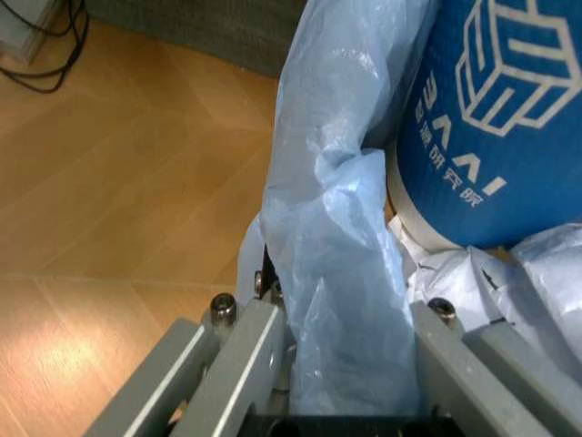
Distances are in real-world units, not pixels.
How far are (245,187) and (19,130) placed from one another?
59.5 cm

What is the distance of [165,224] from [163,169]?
12.6 cm

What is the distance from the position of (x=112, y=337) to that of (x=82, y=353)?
0.209 ft

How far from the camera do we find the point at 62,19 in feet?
2.83

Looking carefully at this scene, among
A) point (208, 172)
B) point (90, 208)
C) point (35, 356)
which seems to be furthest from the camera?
point (208, 172)

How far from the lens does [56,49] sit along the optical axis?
83.8cm

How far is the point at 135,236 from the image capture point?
784mm

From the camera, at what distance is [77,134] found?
0.80m

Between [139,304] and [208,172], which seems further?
[208,172]

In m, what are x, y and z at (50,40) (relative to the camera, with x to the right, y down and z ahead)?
(-0.689, -0.388, 0.837)

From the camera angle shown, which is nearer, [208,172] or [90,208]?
[90,208]

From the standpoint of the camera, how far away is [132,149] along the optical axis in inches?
33.08

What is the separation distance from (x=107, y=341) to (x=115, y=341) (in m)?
0.02

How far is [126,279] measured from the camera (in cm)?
75.2

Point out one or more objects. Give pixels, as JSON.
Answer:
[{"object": "light-blue bag", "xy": [336, 272]}]

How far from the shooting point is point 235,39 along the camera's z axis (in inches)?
38.19

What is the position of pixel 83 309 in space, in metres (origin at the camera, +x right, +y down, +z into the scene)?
(-0.499, 0.157, 0.703)

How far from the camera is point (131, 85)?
0.89m
